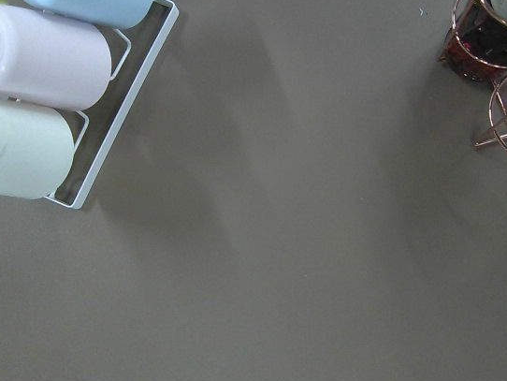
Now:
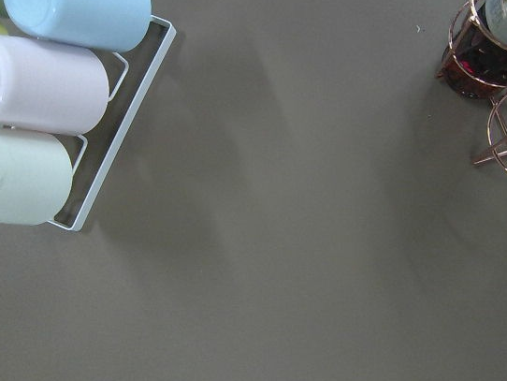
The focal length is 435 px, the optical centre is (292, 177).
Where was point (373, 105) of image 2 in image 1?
[375, 87]
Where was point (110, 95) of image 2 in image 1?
[112, 73]
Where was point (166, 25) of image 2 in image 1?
[169, 5]
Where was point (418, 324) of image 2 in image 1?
[417, 304]
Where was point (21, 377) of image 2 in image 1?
[20, 354]
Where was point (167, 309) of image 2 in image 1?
[167, 287]
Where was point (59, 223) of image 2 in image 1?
[59, 200]
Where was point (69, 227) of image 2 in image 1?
[69, 204]
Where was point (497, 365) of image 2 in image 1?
[494, 346]
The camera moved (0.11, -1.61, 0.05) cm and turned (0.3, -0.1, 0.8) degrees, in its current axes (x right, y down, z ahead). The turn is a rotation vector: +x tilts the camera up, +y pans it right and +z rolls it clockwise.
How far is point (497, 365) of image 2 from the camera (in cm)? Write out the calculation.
Match in image 1: (494, 346)
Lens distortion: small
With the camera's turn undone = (494, 346) rotated by (-0.3, 0.1, -0.8) degrees = (498, 346)
Shift in y = 346 - 365 = -19 px
Pixels from centre = 346 - 177 = 169 px
Depth = (focal length · move down - pixels from centre · move ahead) / shift = (435 · (-1.61) - 169 · 0.05) / (-19) = (-700.35 - 8.45) / (-19) = -708.8 / (-19) = 37.3 cm
